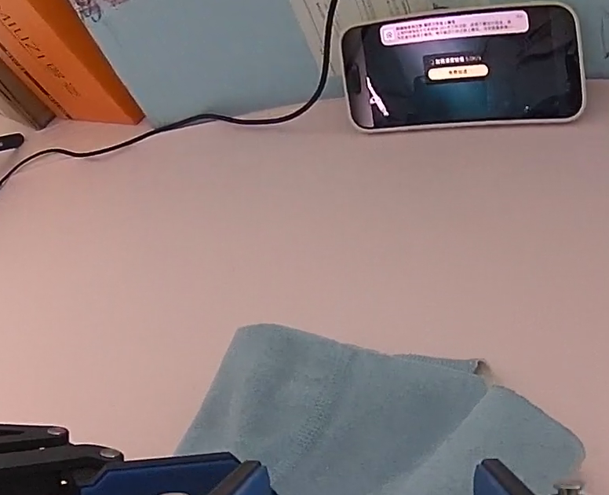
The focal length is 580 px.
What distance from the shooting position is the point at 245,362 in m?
0.258

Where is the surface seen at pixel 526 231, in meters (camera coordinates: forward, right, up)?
(0.275, 0.109, 0.010)

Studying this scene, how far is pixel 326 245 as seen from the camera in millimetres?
323

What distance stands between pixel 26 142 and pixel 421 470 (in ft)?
2.194

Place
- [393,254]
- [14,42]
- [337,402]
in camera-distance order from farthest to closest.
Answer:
[14,42] > [393,254] > [337,402]

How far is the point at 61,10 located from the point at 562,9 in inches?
15.59

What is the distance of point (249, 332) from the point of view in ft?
0.868

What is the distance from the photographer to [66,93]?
1.905ft

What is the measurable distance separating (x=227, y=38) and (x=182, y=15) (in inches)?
1.55

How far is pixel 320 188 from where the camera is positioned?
0.360 metres

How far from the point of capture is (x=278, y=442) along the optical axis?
0.756 ft

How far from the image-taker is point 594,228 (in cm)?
26.0

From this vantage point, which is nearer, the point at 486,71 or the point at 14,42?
the point at 486,71

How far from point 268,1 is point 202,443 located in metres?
0.284

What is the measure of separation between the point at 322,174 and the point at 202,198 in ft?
0.303

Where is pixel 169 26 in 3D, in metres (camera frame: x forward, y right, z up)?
(0.413, -0.105, 0.169)

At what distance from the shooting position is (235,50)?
0.415 metres

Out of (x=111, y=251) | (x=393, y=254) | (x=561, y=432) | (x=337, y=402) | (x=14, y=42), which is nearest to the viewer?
(x=561, y=432)

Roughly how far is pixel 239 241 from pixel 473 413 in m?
0.195

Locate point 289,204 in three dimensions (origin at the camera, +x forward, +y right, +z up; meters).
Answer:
(0.361, -0.009, 0.027)

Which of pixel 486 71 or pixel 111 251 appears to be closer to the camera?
pixel 486 71

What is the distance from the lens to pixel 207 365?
300mm

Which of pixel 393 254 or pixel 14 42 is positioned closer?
pixel 393 254
